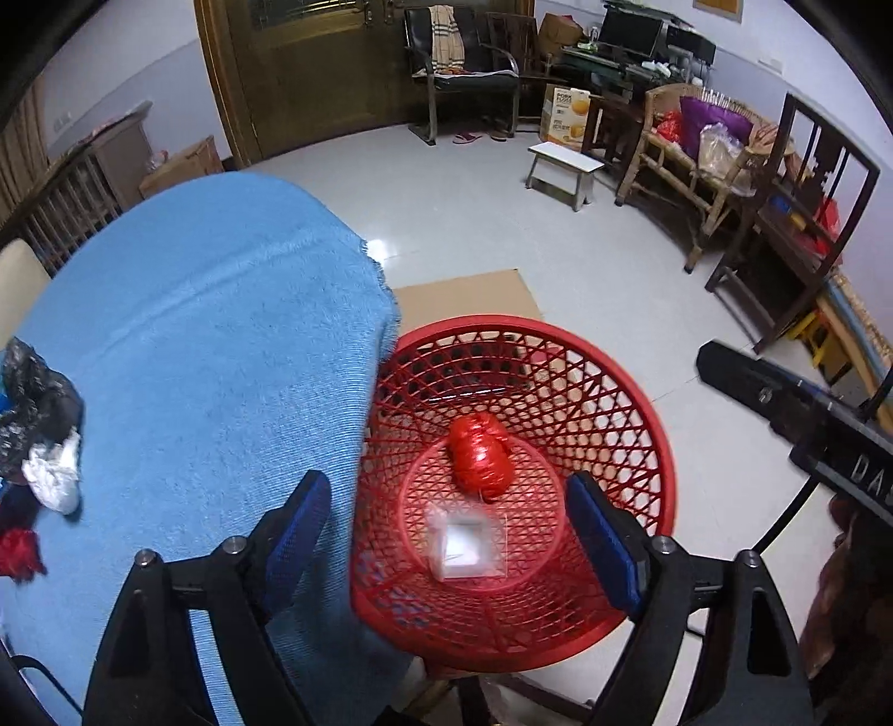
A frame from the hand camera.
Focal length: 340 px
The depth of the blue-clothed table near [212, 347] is 18.2 centimeters.
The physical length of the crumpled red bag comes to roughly 8.0 centimeters.
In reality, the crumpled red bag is 5.5 centimeters wide.
